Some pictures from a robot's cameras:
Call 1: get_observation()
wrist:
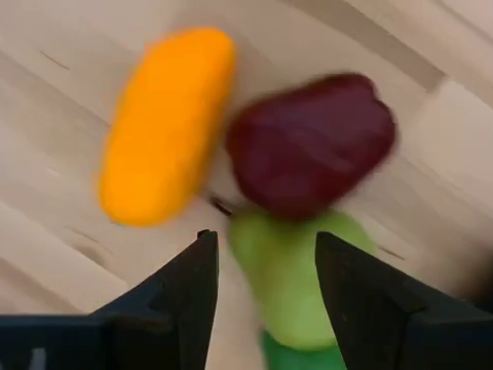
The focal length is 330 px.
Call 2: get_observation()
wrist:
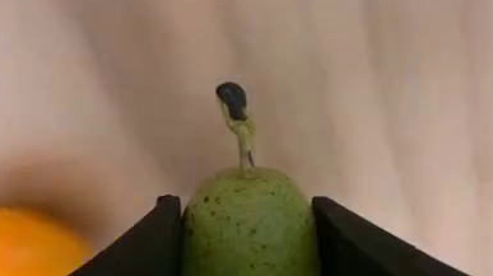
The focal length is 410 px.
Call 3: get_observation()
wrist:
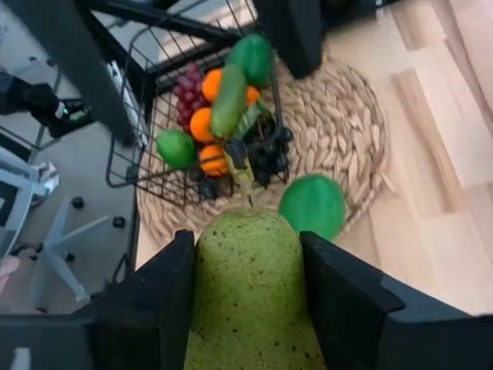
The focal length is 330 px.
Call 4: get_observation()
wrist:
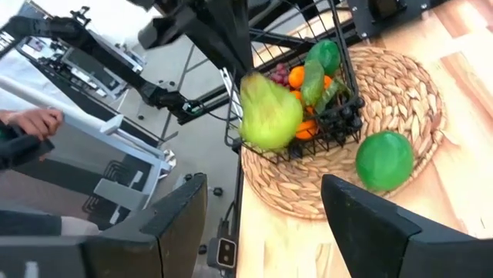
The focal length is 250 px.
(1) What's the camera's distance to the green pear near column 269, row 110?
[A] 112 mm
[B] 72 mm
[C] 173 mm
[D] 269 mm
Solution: [D] 269 mm
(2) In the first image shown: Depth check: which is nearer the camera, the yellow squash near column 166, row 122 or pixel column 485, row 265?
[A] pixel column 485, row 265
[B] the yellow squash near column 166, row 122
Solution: [B] the yellow squash near column 166, row 122
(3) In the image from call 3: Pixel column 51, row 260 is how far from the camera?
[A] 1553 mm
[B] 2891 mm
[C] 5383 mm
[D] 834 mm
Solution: [A] 1553 mm
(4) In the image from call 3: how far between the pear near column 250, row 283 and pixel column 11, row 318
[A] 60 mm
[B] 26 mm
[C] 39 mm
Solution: [A] 60 mm
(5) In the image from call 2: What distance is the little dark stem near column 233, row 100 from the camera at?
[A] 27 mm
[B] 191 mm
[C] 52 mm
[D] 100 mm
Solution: [D] 100 mm
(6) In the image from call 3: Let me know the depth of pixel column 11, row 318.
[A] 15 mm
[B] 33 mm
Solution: [B] 33 mm
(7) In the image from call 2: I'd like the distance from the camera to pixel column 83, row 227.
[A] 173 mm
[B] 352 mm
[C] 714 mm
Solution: [A] 173 mm
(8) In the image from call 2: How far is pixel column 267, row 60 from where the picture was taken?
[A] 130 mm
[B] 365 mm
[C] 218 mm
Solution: [A] 130 mm
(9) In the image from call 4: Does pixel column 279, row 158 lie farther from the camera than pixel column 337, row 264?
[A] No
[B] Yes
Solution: [B] Yes
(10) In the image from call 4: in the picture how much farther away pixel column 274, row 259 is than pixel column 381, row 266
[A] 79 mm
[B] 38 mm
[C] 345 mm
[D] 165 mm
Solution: [C] 345 mm
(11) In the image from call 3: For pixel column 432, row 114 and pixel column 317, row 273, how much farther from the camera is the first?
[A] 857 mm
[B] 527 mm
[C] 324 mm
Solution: [C] 324 mm
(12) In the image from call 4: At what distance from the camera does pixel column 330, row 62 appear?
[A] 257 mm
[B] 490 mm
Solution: [B] 490 mm
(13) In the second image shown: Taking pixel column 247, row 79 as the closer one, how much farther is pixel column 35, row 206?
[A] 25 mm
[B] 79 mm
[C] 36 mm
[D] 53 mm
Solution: [C] 36 mm
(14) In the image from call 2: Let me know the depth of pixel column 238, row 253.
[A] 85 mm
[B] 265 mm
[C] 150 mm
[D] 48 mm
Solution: [A] 85 mm
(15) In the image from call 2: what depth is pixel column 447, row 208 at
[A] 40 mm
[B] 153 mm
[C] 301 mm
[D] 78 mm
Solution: [B] 153 mm
